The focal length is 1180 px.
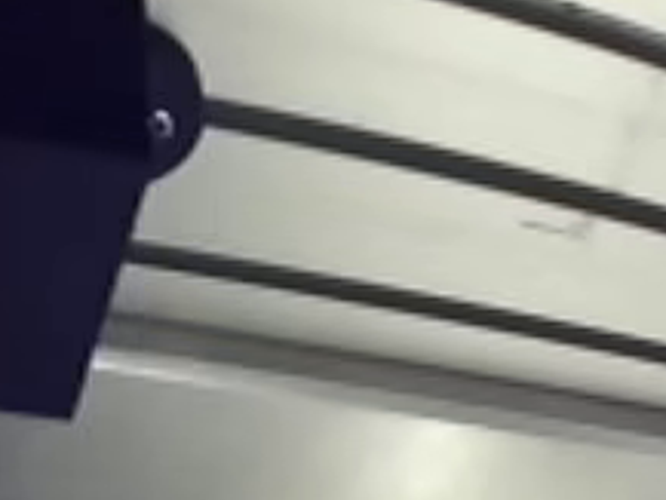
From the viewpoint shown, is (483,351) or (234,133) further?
(483,351)

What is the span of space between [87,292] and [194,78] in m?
0.069

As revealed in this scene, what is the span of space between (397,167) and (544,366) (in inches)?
3.89

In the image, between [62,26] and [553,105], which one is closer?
[62,26]

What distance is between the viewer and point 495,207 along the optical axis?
1.034ft

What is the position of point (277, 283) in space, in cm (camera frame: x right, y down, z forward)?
(-1.6, 1.0, 33.0)

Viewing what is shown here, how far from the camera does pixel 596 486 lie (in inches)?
15.56

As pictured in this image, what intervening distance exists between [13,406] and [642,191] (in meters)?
0.179

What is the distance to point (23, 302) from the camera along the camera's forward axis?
220 millimetres

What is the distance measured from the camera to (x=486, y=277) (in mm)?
333

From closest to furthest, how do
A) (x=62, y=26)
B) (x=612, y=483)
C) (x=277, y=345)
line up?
1. (x=62, y=26)
2. (x=277, y=345)
3. (x=612, y=483)

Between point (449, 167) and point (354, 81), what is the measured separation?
4.2 cm

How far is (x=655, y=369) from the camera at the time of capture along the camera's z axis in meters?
0.374

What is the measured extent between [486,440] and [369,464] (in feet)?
0.126

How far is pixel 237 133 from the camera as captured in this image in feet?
0.948

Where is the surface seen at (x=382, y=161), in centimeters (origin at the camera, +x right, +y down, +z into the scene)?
(1.3, -2.3, 30.2)

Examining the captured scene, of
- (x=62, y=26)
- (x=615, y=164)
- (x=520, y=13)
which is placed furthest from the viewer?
(x=615, y=164)

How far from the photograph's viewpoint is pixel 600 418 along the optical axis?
37.6cm

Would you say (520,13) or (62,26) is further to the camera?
(520,13)

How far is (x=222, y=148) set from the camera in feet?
0.955

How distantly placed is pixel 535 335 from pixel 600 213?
0.051 meters

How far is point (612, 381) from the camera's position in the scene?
1.233 ft

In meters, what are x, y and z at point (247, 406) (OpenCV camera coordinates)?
(-0.025, 0.046, 0.343)
